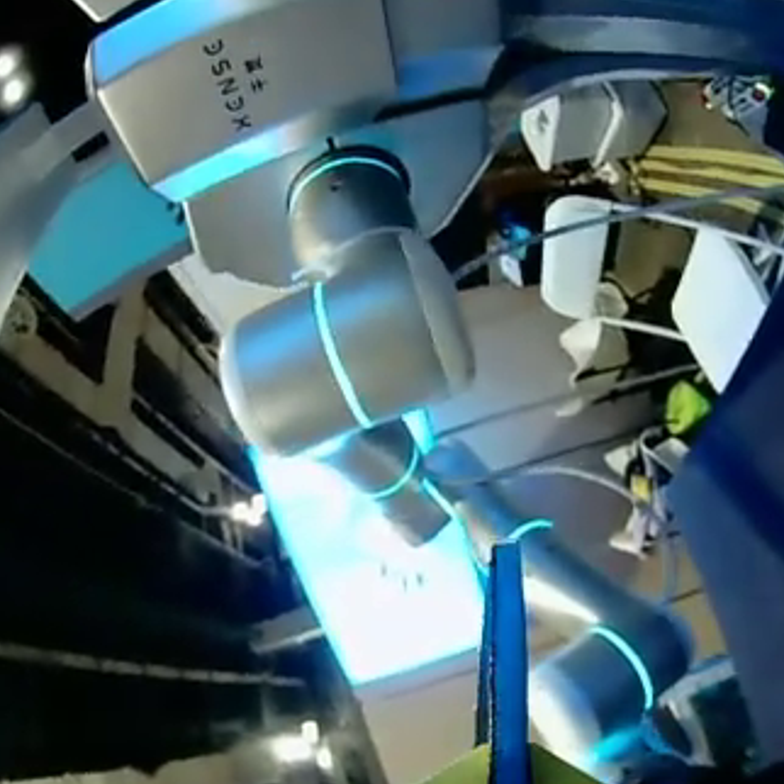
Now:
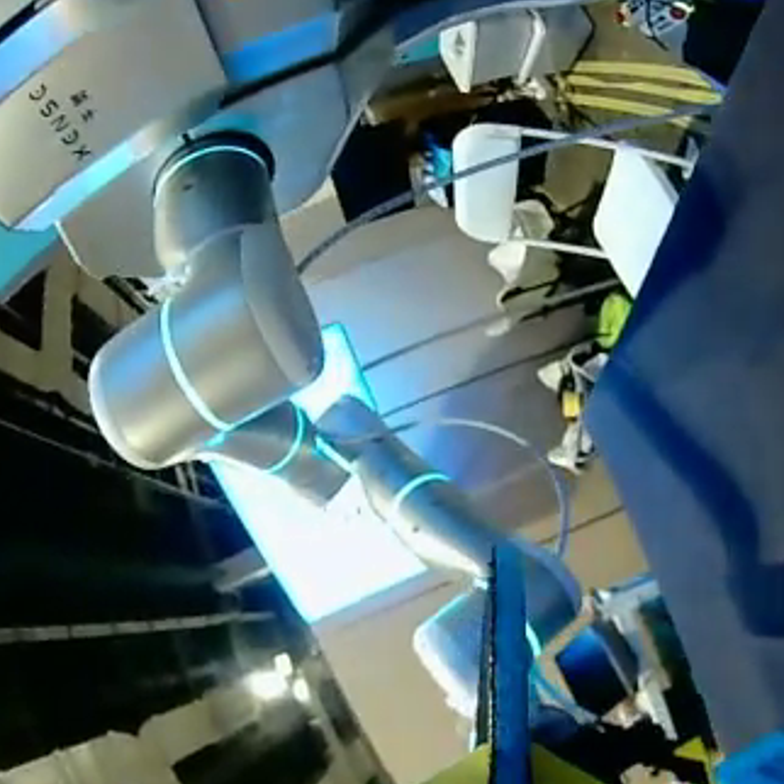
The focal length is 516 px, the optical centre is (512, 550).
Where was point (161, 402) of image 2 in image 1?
[302, 386]
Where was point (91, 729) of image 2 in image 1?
[106, 761]
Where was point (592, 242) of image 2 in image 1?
[670, 323]
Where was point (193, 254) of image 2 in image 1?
[342, 248]
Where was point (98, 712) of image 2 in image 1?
[116, 746]
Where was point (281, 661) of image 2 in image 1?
[308, 728]
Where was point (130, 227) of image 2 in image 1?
[260, 223]
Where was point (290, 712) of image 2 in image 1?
[311, 778]
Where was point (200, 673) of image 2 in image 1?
[225, 728]
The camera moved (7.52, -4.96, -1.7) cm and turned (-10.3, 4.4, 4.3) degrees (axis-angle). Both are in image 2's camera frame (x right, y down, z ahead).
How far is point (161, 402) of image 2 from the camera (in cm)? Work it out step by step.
Match in image 1: (302, 386)
Lens distortion: too large to triangulate
Depth: about 29.3 cm
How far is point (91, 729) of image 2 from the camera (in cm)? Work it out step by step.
Match in image 1: (106, 761)
Lens distortion: too large to triangulate
Depth: about 293.4 cm
